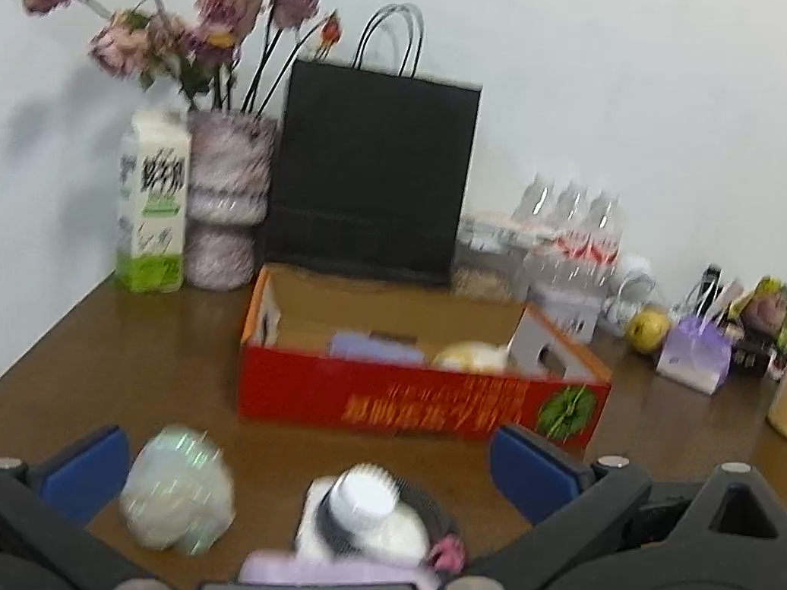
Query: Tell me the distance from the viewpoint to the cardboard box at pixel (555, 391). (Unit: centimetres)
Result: 45.4 centimetres
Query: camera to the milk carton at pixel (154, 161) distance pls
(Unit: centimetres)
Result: 68.2 centimetres
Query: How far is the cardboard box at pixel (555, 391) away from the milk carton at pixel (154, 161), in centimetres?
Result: 53.0 centimetres
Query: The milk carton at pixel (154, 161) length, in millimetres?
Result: 238 millimetres
